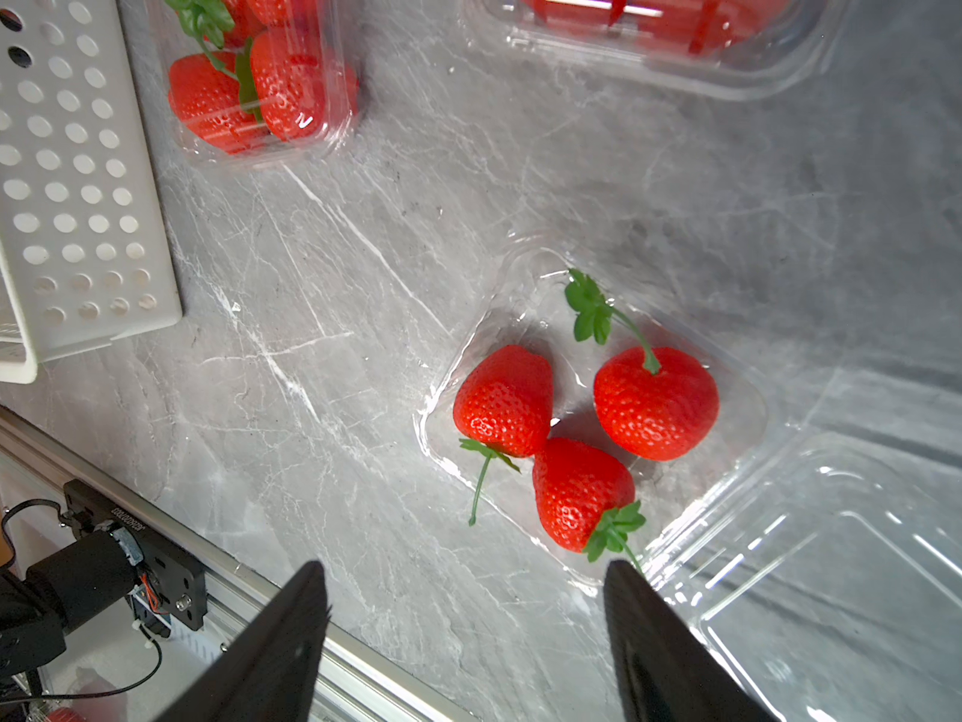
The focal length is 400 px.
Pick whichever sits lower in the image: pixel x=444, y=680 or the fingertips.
Pixel x=444, y=680 is lower in the image.
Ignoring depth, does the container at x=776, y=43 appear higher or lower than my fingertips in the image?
In the image, the container at x=776, y=43 appears higher than the fingertips.
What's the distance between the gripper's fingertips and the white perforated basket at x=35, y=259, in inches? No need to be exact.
The white perforated basket at x=35, y=259 lies roughly 10 in from the fingertips.
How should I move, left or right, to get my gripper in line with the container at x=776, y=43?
Aligning the TCP with the container at x=776, y=43 requires a shift to the right.
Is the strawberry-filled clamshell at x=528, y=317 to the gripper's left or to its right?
To bring the tool in line with the strawberry-filled clamshell at x=528, y=317, nudge it right.
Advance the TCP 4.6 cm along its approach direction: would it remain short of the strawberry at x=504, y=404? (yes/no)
yes
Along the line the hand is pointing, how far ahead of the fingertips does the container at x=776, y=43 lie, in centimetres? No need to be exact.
The approach-axis offset between the TCP and the container at x=776, y=43 is 9 cm.
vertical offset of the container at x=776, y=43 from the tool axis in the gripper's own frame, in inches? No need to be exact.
The up/down offset of the container at x=776, y=43 from the tool axis, in the gripper's own frame, is 4 in up.
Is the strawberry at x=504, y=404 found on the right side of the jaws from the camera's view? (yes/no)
yes
